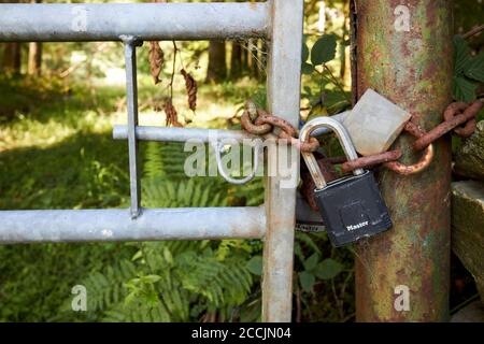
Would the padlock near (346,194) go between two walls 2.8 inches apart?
yep

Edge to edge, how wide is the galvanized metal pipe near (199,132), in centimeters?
I'd estimate 1.2 centimeters.

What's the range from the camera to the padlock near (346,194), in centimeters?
It's 76.1 centimeters away.

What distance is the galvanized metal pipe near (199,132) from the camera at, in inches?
Roughly 29.5 inches from the viewpoint.

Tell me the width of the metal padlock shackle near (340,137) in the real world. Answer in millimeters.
47 millimeters, roughly.

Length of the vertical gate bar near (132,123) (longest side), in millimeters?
Looks like 160 millimeters.

